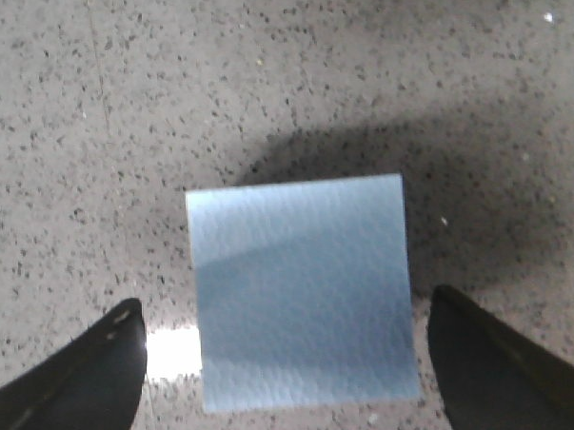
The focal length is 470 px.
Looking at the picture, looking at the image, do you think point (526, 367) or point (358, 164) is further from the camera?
point (358, 164)

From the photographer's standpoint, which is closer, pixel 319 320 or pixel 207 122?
pixel 319 320

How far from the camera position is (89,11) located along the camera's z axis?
7.48 inches

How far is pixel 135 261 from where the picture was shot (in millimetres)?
193

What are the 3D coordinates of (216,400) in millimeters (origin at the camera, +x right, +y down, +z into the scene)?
(-19, 51, 132)

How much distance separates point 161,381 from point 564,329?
0.162 meters

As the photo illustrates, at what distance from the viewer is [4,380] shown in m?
0.197

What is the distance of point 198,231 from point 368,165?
85 millimetres

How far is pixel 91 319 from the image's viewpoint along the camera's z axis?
195mm

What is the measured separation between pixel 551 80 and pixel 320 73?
0.090 meters

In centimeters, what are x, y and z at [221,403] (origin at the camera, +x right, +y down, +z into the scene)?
(-1.8, 5.2, 13.2)

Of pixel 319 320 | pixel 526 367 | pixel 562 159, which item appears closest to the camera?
pixel 526 367

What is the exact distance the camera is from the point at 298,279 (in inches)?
5.12

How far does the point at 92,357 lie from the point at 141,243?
0.109 metres

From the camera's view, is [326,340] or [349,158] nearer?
[326,340]

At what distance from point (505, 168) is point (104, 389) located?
163 millimetres

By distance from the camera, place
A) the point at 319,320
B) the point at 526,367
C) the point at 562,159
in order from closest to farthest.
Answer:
the point at 526,367
the point at 319,320
the point at 562,159

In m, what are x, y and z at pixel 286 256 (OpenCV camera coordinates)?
(0.000, 0.011, 0.130)

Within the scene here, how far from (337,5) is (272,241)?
110mm

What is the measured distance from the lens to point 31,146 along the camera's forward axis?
0.193 m

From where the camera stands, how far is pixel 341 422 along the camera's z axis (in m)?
0.193

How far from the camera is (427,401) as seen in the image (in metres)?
0.192

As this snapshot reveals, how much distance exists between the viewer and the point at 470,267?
7.42 inches
